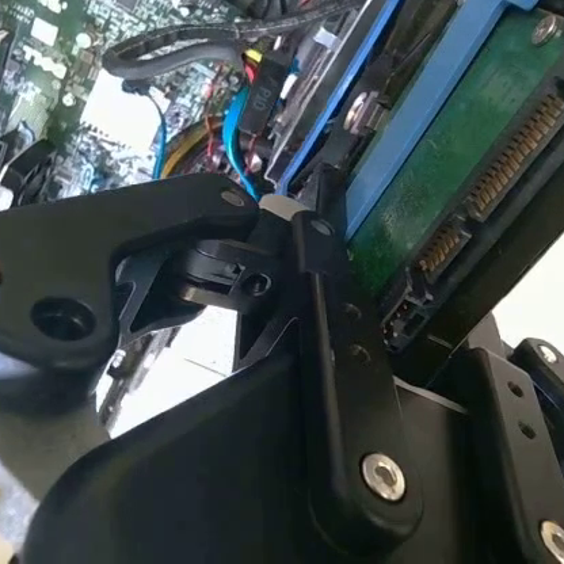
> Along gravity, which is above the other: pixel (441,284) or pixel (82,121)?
pixel (441,284)
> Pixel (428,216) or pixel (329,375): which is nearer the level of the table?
pixel (428,216)
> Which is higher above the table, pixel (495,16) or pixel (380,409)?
pixel (380,409)
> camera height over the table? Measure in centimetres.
around 34.1 cm
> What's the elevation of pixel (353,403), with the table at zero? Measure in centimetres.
around 29.2 cm
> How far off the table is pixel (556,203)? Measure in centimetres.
around 26.0 cm
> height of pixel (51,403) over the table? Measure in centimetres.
around 29.5 cm
